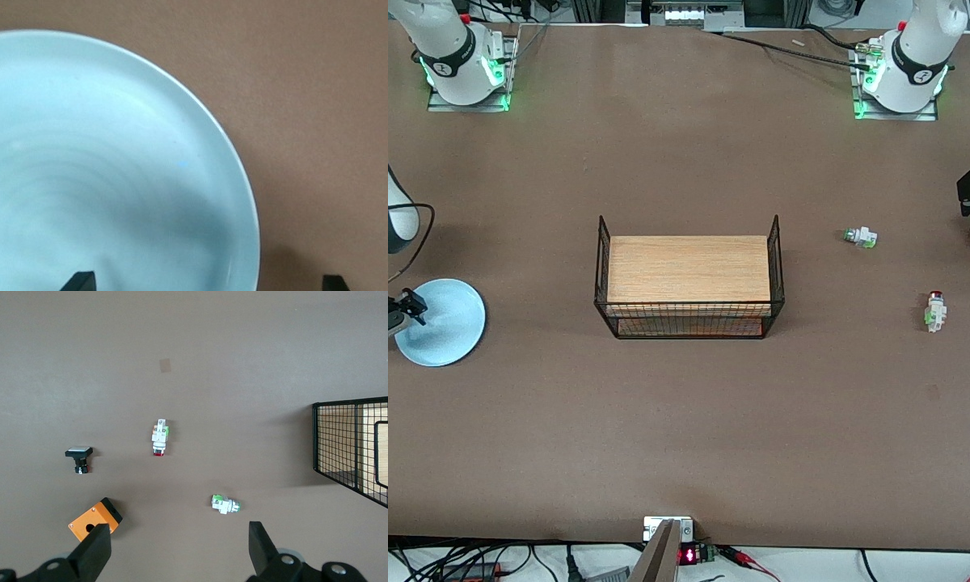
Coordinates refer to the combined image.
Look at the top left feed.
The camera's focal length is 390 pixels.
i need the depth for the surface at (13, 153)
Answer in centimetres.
18.6 centimetres
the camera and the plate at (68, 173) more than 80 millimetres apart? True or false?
True
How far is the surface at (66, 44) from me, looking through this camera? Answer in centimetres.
17.7 centimetres
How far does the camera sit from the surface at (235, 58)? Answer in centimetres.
18.3 centimetres
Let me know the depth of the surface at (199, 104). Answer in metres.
0.172 metres
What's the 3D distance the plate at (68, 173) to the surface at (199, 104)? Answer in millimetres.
69 millimetres
